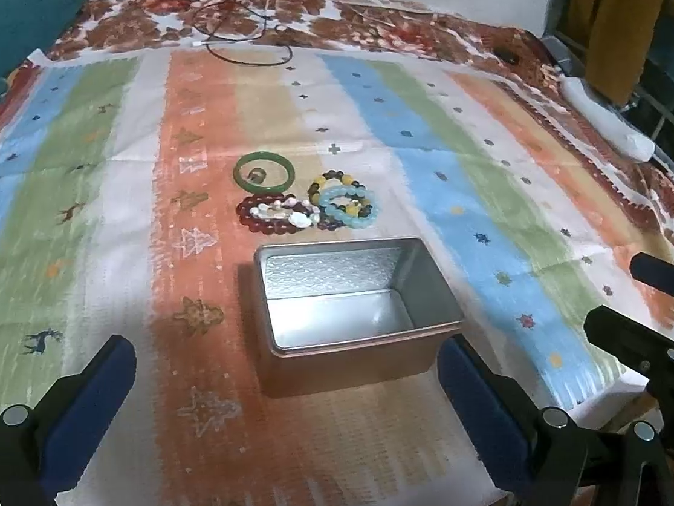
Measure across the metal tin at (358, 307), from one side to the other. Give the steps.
True size ≈ 11.1 cm
Opposite edges: (355, 241), (362, 384)
Size in pixels = √((362 − 355)² + (384 − 241)²) = 143 px
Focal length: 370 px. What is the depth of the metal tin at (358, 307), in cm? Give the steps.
Distance = focal length × true size ÷ size in pixels = 370 × 11.1 ÷ 143 = 28.7 cm
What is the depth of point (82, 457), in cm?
6.7
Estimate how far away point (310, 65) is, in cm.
70.0
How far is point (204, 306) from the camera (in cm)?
29.7
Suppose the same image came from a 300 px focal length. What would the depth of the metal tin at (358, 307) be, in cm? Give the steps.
Distance = focal length × true size ÷ size in pixels = 300 × 11.1 ÷ 143 = 23.3 cm
